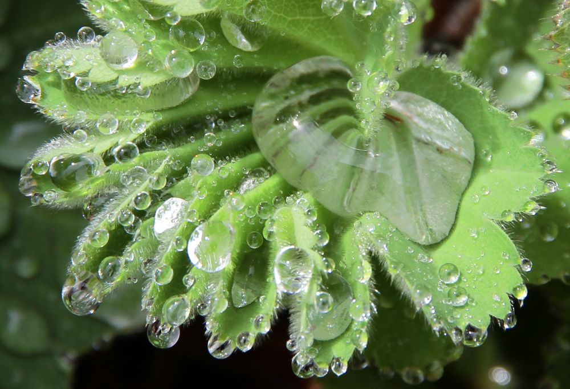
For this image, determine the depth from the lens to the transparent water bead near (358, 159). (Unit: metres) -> 0.055 m
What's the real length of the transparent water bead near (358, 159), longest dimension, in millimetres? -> 14 mm
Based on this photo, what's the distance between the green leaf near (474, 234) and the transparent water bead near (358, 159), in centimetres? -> 0.9 cm
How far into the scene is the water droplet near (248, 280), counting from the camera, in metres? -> 0.055 m
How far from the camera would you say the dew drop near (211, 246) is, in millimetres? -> 53 mm
